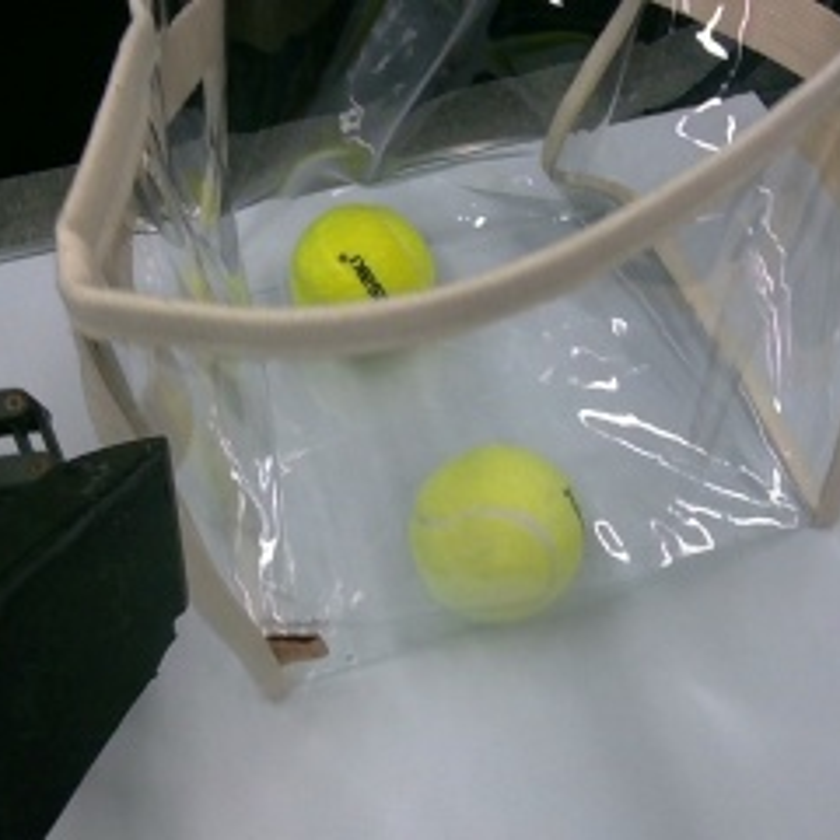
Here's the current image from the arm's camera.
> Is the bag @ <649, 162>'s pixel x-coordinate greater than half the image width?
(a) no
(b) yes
(b)
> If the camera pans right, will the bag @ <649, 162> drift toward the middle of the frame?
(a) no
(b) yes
(b)
